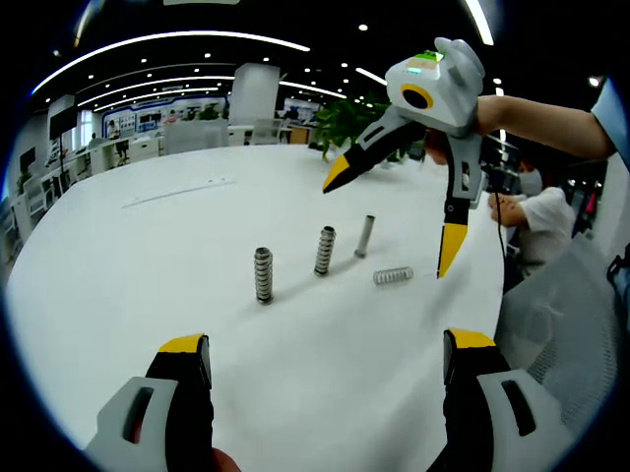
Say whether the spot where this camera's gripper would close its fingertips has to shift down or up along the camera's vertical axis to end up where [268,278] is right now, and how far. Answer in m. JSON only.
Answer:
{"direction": "up", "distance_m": 0.023}

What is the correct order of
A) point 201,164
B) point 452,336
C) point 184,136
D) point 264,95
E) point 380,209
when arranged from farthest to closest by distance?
point 264,95
point 184,136
point 201,164
point 380,209
point 452,336

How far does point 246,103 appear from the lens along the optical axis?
412.6 centimetres

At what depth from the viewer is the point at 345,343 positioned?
0.166 meters

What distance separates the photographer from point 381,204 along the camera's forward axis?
480mm

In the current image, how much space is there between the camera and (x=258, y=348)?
148 millimetres

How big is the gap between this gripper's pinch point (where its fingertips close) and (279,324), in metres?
0.075

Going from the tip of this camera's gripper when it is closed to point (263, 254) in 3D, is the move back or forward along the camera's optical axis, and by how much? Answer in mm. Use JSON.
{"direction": "forward", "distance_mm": 47}

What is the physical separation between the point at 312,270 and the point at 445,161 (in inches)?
7.87

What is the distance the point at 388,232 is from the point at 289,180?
11.83 inches

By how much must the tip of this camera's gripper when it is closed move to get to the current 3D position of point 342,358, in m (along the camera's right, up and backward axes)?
(0.012, -0.040, -0.037)

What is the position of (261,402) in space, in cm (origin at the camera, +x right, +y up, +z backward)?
(-4.4, -11.6, -10.9)

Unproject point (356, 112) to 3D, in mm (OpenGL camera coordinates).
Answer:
(104, 399, -569)

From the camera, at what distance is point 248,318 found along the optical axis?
0.565 ft

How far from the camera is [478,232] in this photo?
0.461 meters

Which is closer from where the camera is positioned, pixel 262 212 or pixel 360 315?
pixel 360 315

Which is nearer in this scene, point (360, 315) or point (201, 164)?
point (360, 315)

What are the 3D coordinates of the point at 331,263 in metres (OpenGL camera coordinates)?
(0.009, -0.030, -0.262)

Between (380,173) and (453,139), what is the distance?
0.691m

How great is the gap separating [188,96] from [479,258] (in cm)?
699.9

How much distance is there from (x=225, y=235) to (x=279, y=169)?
0.394 metres

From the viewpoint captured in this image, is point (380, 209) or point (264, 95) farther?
point (264, 95)

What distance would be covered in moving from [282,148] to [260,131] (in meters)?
2.157

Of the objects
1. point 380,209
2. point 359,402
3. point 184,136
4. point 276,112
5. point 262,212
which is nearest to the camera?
point 359,402

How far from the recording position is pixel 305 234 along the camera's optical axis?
31.2cm

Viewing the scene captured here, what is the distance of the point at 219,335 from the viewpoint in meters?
0.149

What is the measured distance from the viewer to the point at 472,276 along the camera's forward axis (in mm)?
279
